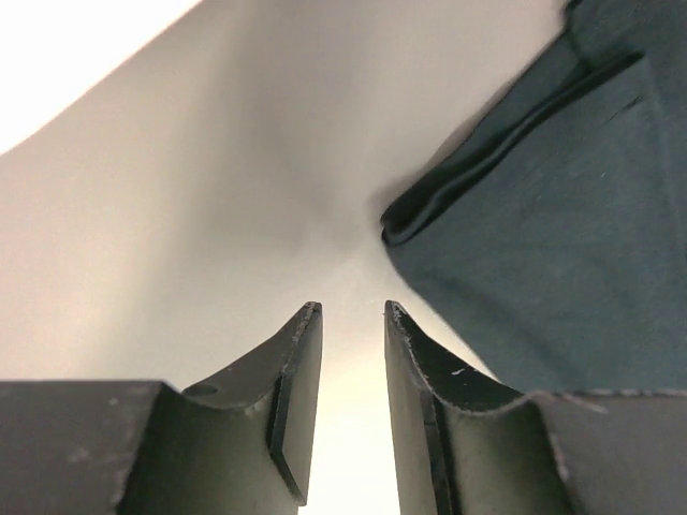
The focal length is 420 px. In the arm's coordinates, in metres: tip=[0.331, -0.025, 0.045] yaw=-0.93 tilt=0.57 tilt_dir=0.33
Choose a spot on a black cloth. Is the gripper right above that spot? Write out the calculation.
Black cloth: at (540, 238)
Spot straight below the gripper: (337, 278)
Error right in the image ≈ 0.090 m
Error up in the image ≈ 0.014 m
Image right, in the arm's axes = (cos(yaw), sin(yaw)) = (cos(-0.93), sin(-0.93)) = (0.598, -0.802)
Image up, in the arm's axes = (-sin(yaw), cos(yaw)) = (0.802, 0.598)
Move = error right * image right + error up * image up = 0.090 * (0.598, -0.802) + 0.014 * (0.802, 0.598) = (0.065, -0.064) m
New position = tip + move = (0.331, -0.025) + (0.065, -0.064) = (0.396, -0.089) m
Distance to move = sqrt(0.065^2 + (-0.064)^2) = 0.091 m
Lined up (within 0.02 m)? 0.091 >= 0.02, so no
